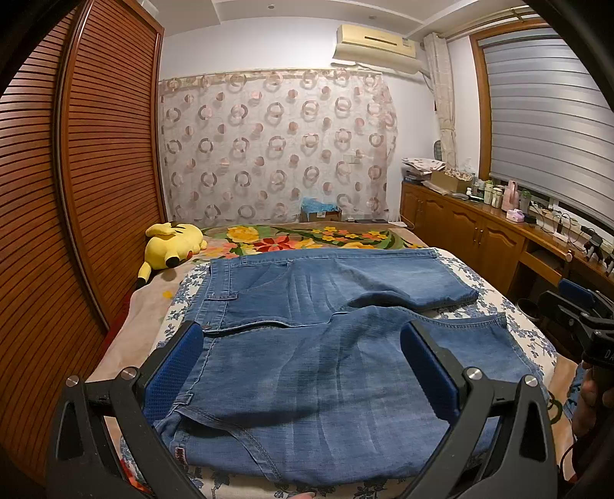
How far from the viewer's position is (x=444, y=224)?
5.326ft

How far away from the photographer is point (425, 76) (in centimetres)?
167.2

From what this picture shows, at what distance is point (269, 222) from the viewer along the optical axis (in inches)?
85.34

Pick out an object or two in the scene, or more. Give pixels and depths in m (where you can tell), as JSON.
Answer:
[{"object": "bed", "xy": [495, 303], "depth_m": 0.350}, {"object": "wardrobe", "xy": [95, 172]}, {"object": "pants", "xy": [326, 307], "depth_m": 0.360}, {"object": "yellow plush", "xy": [172, 241], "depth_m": 0.921}]

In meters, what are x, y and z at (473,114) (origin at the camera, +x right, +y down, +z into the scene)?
(1.494, -1.229, 1.367)

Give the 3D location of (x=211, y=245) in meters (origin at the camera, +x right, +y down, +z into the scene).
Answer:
(-0.474, -0.063, 1.207)

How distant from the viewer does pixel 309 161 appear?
6.554 ft

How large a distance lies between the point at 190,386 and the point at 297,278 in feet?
0.897

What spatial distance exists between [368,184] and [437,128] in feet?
3.408

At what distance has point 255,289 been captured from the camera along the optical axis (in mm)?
406

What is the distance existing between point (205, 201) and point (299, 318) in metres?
1.972

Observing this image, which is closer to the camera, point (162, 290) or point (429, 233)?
point (162, 290)

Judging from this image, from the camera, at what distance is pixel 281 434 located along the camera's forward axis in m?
0.171

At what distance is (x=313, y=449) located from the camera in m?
0.156

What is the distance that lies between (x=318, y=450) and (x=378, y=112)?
2.371 m

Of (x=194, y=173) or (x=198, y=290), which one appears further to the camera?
(x=194, y=173)

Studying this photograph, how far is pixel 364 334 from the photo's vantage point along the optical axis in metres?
0.266

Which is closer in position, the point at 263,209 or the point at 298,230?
the point at 298,230
